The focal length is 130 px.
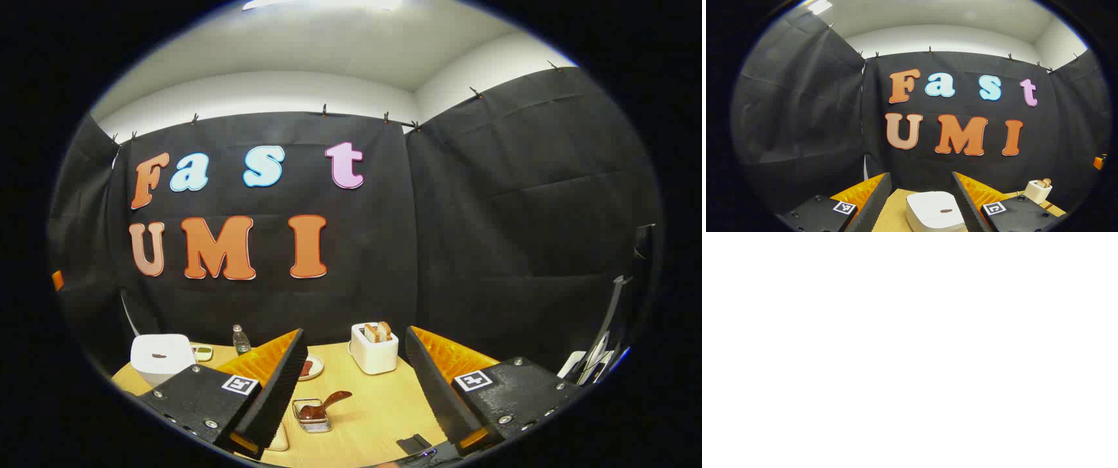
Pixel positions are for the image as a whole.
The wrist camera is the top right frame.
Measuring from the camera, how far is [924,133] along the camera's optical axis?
34.80 inches

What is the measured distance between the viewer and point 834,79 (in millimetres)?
771

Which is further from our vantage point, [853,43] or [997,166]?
[853,43]

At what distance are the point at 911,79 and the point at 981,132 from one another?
69.2cm

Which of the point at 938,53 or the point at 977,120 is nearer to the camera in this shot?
the point at 977,120

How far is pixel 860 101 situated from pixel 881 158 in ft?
1.943

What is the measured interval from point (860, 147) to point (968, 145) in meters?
0.851

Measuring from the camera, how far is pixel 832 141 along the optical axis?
0.709 metres

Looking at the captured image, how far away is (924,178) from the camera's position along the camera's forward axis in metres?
0.831

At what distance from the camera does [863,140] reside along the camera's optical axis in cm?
103.0

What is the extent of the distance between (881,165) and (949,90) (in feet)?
2.928

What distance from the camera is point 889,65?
1.063 m

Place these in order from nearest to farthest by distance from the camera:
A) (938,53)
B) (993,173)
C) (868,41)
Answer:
(993,173) < (938,53) < (868,41)

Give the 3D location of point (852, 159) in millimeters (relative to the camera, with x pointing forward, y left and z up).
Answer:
(873, 473, -381)

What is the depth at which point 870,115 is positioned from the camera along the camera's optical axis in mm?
1048

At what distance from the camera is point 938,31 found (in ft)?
3.645

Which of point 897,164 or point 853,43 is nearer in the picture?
point 897,164

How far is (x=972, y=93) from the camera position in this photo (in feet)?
2.776

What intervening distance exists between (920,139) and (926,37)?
3.853 feet

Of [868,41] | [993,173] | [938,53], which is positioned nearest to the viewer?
[993,173]

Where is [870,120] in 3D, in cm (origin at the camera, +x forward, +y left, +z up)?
(104.3, 35.6, -4.5)

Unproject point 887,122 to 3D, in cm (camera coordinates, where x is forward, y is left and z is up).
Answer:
(97.4, 18.8, -5.3)

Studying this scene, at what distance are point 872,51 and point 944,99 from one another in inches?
39.25
